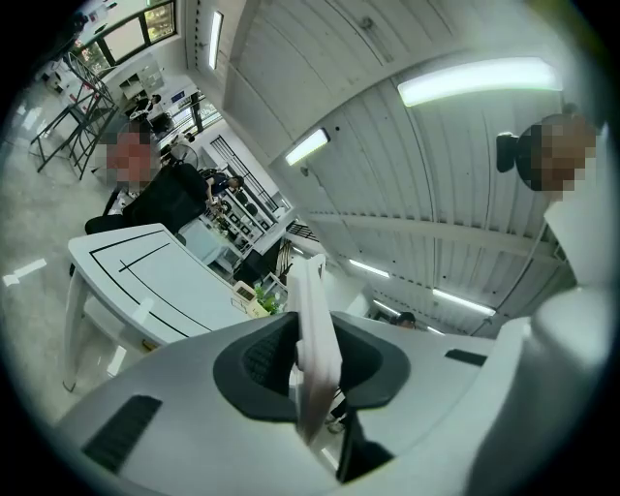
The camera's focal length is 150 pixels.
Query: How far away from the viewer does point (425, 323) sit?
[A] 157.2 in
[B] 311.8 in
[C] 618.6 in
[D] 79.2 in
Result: [A]
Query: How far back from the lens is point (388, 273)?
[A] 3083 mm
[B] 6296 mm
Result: [A]
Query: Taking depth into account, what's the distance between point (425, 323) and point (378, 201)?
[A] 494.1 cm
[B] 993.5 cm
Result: [A]
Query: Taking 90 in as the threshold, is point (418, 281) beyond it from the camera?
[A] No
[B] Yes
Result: [B]
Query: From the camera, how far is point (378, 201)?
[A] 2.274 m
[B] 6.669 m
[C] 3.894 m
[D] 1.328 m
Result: [A]
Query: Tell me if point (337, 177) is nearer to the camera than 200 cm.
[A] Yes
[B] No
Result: [B]
